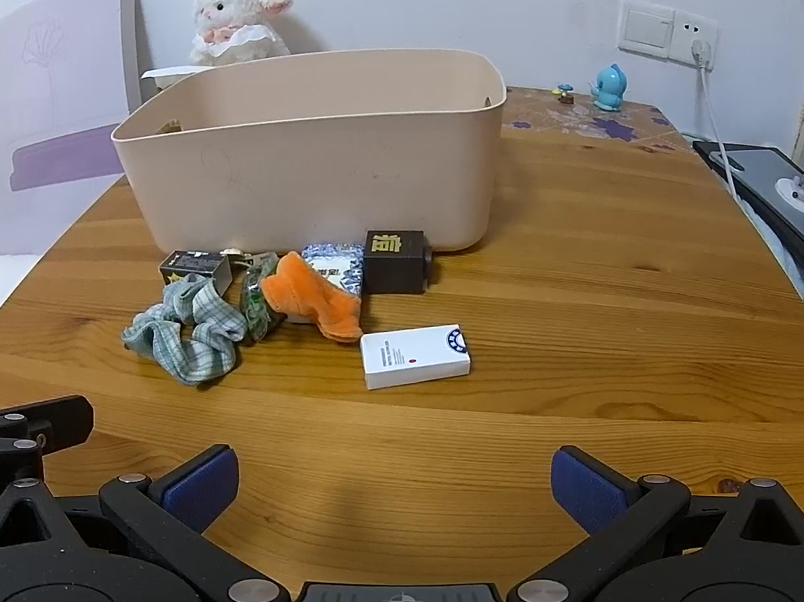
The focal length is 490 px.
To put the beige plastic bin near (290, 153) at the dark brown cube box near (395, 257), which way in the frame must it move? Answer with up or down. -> Down
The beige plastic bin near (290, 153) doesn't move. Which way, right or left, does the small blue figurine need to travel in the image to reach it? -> Left
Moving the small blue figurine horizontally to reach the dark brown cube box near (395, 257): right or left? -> Left
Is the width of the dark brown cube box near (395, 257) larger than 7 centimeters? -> No
